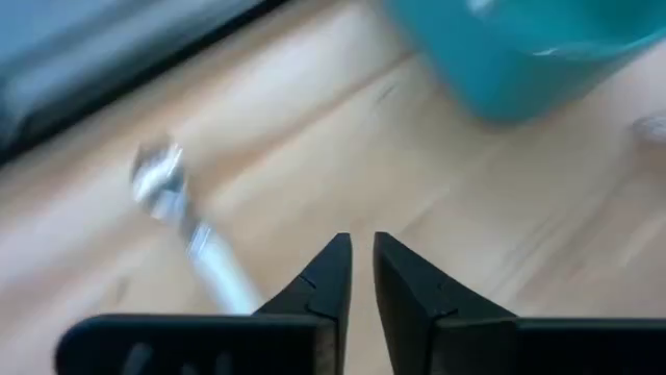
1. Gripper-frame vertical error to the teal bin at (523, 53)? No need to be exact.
up by 6 cm
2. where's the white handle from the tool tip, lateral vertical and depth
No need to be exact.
left by 8 cm, down by 5 cm, forward by 7 cm
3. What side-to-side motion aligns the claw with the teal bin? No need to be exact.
right by 7 cm
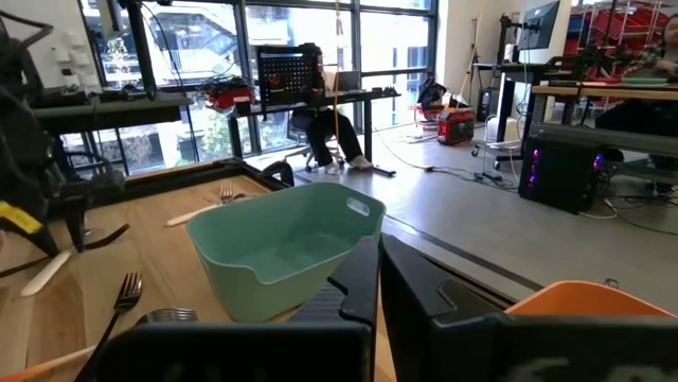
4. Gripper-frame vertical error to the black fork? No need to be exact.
down by 19 cm
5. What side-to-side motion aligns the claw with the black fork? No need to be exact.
left by 26 cm
